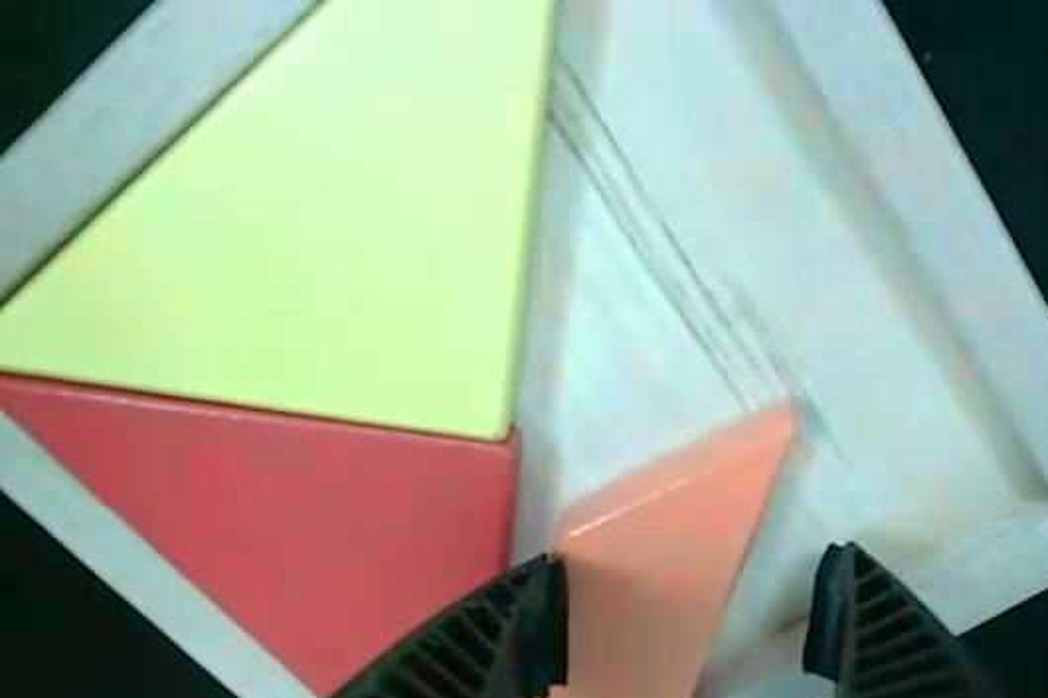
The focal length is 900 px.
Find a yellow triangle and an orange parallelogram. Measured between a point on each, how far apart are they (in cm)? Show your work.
Yellow triangle: at (337, 218), depth ≈ 10.2 cm
Orange parallelogram: at (663, 570), depth ≈ 11.9 cm
Offset across the image ≈ 5.6 cm
Depth offset = 11.9 - 10.2 = 1.7 cm
Distance = √(offset across the image² + depth offset²) = √(5.6² + 1.7²) = 5.9 cm
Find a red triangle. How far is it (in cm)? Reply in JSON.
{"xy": [297, 534], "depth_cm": 11.6}
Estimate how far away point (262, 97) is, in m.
0.097
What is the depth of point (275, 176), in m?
0.100
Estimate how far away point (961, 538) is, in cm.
12.2
